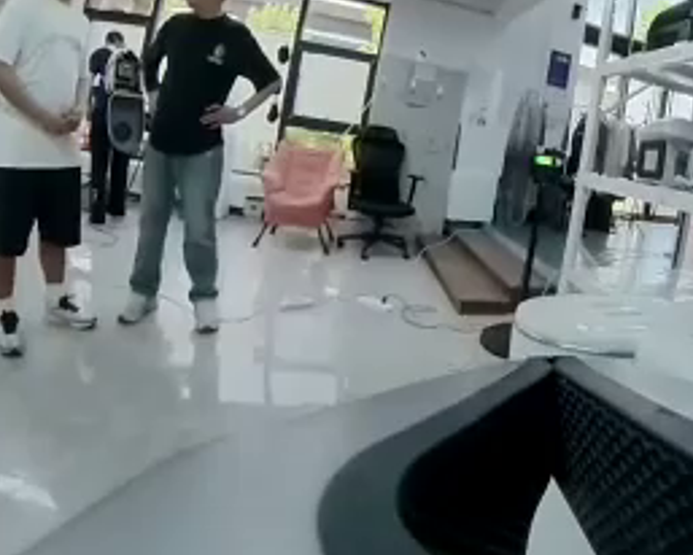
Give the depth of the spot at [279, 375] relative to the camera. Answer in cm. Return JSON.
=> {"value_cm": 200.4}
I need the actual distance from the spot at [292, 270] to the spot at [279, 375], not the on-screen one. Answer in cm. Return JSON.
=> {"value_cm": 129.1}
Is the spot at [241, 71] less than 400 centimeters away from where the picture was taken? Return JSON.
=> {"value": true}
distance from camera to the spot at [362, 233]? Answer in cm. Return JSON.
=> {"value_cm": 390.5}
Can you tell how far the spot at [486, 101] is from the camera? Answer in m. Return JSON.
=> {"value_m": 3.790}
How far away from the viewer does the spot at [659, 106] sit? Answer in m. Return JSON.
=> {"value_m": 3.622}
